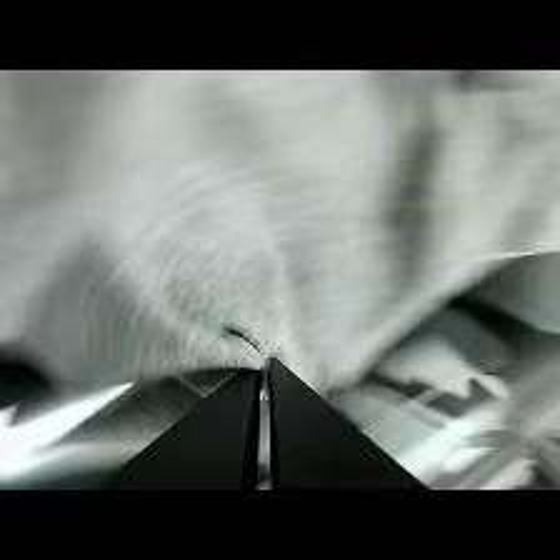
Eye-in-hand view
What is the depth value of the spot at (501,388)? Around 45.7 cm.
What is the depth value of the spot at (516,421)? Around 51.4 cm.
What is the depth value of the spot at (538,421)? Around 55.1 cm.
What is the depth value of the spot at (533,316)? Around 42.4 cm.
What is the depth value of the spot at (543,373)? Around 49.8 cm.
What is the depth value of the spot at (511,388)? Around 47.0 cm.
